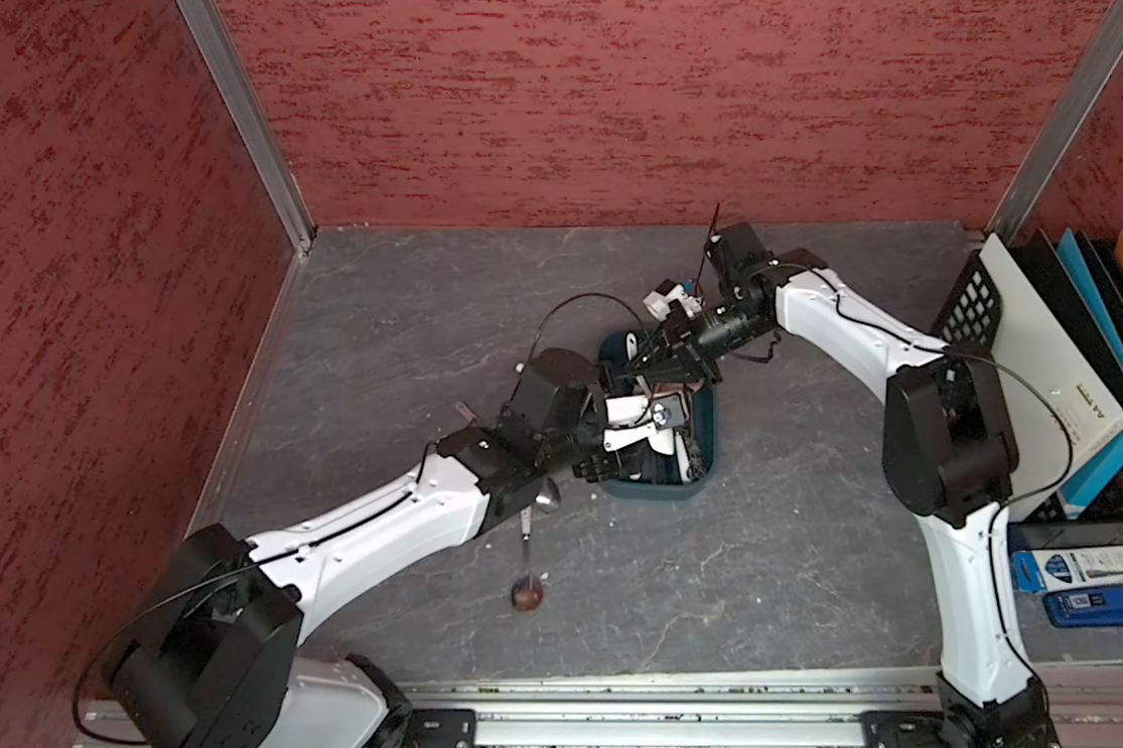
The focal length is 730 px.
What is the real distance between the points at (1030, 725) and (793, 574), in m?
0.278
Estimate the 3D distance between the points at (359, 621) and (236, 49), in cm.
76.7
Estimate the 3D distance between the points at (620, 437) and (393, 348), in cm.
49.3
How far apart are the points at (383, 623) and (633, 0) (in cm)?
81.9
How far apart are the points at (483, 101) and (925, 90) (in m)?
0.641
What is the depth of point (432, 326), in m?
1.115
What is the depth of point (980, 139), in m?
1.127
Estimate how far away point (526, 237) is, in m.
1.232
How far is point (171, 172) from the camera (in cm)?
91.0
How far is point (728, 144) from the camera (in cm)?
112.9
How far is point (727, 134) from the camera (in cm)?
111.2
